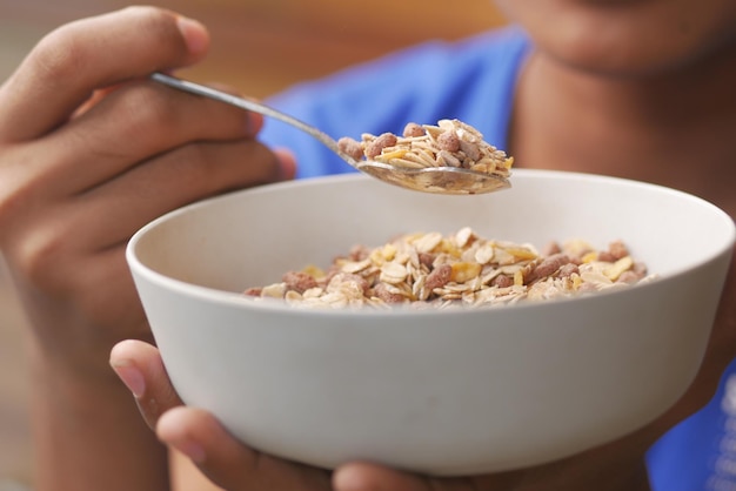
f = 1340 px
Input: How much distance separates the camera from the metal spoon at 369,168? In inches, please. A rough figure will do.
Output: 15
Input: Give the depth of the surface at 127,113 relative to the camera. In inches, please. A rough figure will do.
Output: 15
Input: Range to the surface at 607,243? In inches, please. A rough figure will do.
Output: 16
Input: Compute the norm of the vector from the surface at 31,79 to the metal spoon at 369,168. In inches, please. A rough figure will do.
Output: 4
Input: How far does the surface at 361,195 lie from the point of view of this shot? In inches, please. A rough figure will do.
Output: 16
Input: Guess how far the surface at 31,79 is from the lens. In inches, please. A rough figure will do.
Output: 15
Input: How far do you reckon the surface at 127,113 is from the surface at 361,195? In inches, please. A rough figure will do.
Output: 3
